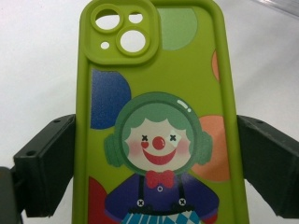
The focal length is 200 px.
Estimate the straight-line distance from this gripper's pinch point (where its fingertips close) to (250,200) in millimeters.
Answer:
93

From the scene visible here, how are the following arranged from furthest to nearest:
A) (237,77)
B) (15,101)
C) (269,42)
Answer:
(269,42) > (237,77) > (15,101)

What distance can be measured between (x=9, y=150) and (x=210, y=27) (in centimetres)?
17.1

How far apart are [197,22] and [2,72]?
209mm

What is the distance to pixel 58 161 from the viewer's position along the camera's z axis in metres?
0.07

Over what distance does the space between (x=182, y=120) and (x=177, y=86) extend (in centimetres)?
1.5

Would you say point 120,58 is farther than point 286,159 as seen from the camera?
Yes

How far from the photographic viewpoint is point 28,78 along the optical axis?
200mm

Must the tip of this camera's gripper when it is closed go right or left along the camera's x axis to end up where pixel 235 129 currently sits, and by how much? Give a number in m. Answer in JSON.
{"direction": "right", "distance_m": 0.031}

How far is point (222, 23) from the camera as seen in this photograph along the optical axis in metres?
0.09

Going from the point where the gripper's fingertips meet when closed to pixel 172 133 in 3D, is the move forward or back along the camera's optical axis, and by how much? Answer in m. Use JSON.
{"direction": "back", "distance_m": 0.029}

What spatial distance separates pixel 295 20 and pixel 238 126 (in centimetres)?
26.0

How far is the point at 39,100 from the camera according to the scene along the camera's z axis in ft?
0.61

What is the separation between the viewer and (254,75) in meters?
0.21

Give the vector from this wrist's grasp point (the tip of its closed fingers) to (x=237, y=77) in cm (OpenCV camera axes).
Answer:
(8.4, -4.1, 9.5)

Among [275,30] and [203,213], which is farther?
[275,30]

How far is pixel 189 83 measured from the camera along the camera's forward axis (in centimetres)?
8.8

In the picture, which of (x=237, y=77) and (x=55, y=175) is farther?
(x=237, y=77)

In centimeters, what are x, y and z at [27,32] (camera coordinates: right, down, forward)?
(-15.1, -9.9, 24.0)

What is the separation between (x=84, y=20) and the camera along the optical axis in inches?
3.49

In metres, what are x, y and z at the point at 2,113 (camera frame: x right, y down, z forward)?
(-0.135, 0.001, 0.177)

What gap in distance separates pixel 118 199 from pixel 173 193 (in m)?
0.02

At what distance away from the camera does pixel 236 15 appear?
0.875 feet

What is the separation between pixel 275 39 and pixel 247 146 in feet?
0.71

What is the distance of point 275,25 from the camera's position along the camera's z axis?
256mm

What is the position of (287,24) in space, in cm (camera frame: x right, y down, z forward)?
(17.0, -10.8, 25.9)

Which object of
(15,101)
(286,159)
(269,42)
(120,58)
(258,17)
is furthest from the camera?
(258,17)
